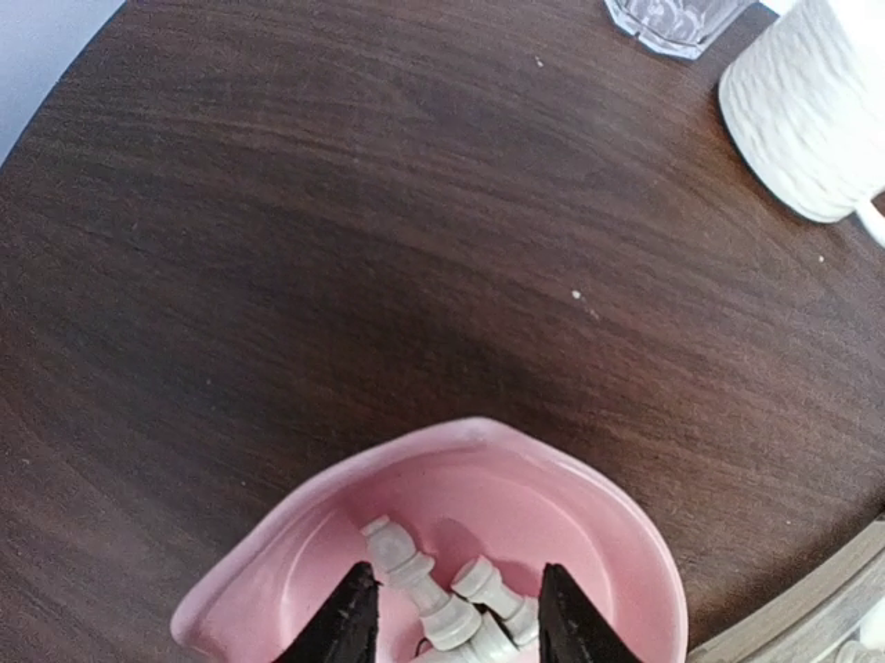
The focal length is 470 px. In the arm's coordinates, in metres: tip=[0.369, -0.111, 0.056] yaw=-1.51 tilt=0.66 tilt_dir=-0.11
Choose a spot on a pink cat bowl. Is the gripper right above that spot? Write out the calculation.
Pink cat bowl: at (474, 489)
Spot straight below the gripper: (443, 552)
Error right in the image: about 0.009 m
Error up in the image: about 0.019 m
Image right, in the arm's axes = (cos(yaw), sin(yaw)) = (cos(-1.51), sin(-1.51)) = (0.061, -0.998)
Image up, in the arm's axes = (-sin(yaw), cos(yaw)) = (0.998, 0.061)
Move = error right * image right + error up * image up = 0.009 * (0.061, -0.998) + 0.019 * (0.998, 0.061) = (0.020, -0.008) m
New position = tip + move = (0.369, -0.111) + (0.020, -0.008) = (0.389, -0.119) m
Length of the move = sqrt(0.020^2 + (-0.008)^2) = 0.022 m
Lined up (within 0.02 m)? 0.022 >= 0.02, so no
